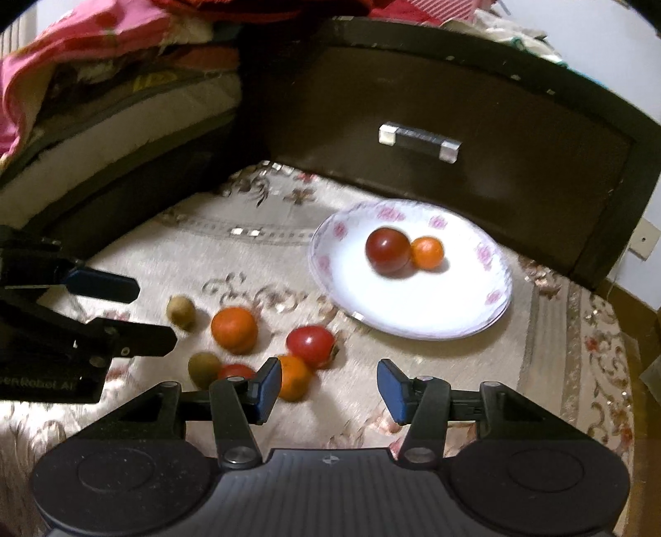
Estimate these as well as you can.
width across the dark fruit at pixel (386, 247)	39 mm
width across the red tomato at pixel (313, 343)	33 mm
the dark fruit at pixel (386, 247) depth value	252 mm
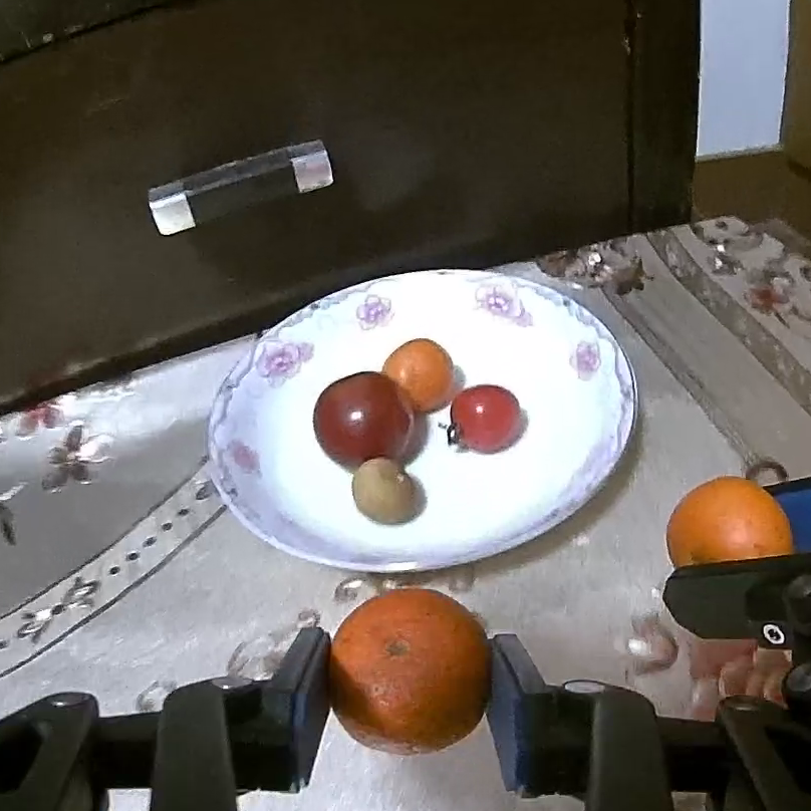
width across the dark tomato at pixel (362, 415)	41 mm
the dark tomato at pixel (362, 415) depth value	296 mm
